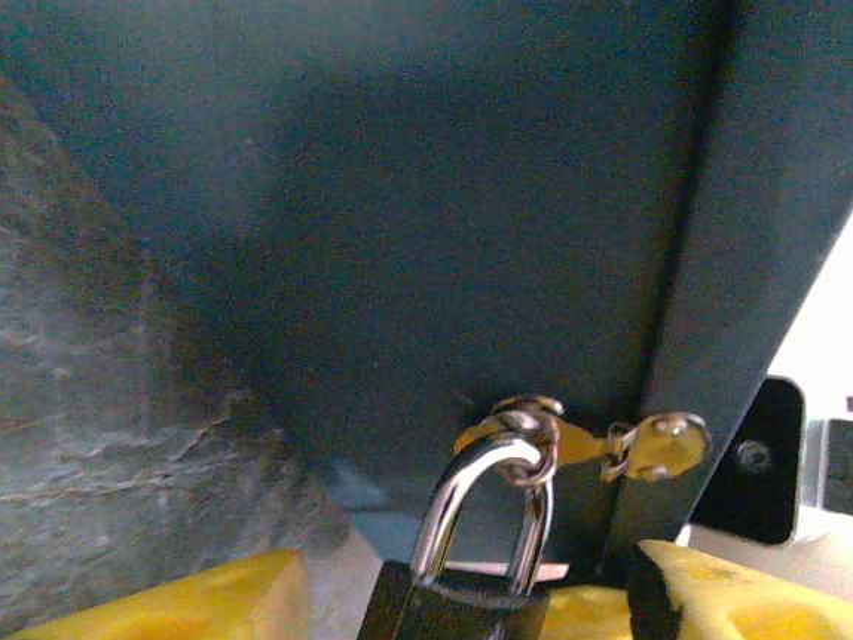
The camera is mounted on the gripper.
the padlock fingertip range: 1.1cm.
